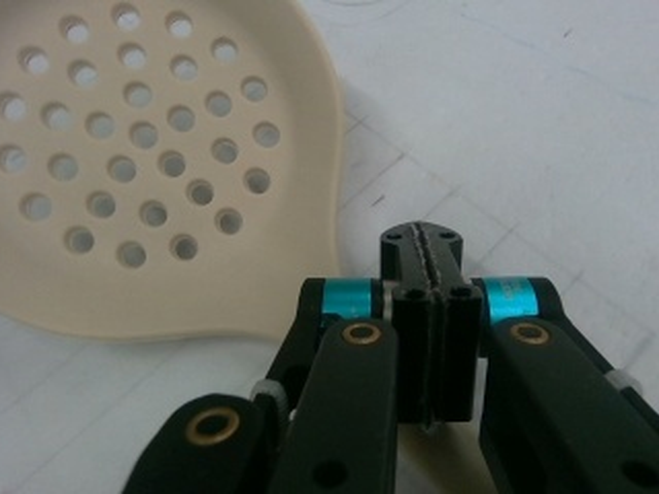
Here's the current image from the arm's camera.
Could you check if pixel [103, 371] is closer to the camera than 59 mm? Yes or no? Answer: no
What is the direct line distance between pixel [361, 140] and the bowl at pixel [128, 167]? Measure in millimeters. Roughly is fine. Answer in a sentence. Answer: I'd say 64 mm.
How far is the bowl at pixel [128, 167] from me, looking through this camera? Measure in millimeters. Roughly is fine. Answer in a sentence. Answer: I'd say 102 mm.
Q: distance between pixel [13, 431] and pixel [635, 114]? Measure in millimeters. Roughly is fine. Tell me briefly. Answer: Just about 180 mm.
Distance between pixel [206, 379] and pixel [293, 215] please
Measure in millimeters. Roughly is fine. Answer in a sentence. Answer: It comes to 43 mm.
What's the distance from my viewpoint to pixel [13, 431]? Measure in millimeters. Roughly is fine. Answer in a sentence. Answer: The depth is 113 mm.
